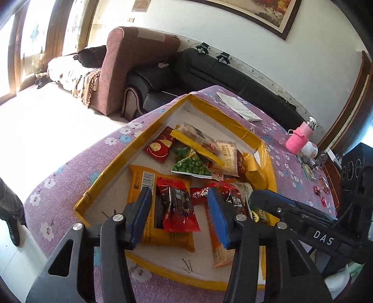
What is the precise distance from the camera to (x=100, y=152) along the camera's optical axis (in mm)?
176

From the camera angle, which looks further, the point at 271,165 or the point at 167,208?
the point at 271,165

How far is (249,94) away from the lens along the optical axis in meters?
1.310

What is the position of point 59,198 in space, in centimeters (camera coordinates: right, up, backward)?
(-13.3, -5.0, -11.2)

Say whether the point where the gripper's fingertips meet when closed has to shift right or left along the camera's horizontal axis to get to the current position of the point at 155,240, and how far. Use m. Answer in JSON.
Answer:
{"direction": "left", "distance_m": 0.022}

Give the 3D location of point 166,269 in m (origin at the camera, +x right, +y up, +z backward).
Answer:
(-0.013, -0.115, -0.108)

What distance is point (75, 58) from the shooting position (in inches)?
44.54

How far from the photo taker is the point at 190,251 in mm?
128

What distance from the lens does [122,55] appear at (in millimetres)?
914

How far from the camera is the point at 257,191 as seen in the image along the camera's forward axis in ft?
0.435

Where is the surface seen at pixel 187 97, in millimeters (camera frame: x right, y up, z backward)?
(18, 122, -302)

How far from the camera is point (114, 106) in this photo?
131.4cm

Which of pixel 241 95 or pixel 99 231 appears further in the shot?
pixel 241 95

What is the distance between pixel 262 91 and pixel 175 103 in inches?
59.23

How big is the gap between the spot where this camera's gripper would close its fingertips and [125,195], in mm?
60

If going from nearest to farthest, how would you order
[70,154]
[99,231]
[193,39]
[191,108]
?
[99,231] < [191,108] < [70,154] < [193,39]

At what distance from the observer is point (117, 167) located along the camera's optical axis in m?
0.142

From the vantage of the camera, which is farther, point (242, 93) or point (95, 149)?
point (242, 93)

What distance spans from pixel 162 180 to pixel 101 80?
1.357 meters

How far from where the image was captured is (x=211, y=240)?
0.146 metres

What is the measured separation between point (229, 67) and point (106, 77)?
127.7cm

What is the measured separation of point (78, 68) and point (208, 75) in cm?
150.8

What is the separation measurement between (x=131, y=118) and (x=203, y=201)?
4.557ft

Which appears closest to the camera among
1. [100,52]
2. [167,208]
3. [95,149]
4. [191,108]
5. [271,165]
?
[167,208]

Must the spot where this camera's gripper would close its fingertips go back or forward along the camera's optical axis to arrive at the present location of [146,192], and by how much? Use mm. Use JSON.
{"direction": "back", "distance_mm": 22}

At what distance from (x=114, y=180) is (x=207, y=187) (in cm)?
11.1

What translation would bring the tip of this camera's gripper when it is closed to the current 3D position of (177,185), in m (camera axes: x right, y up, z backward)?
(-0.003, -0.001, -0.028)
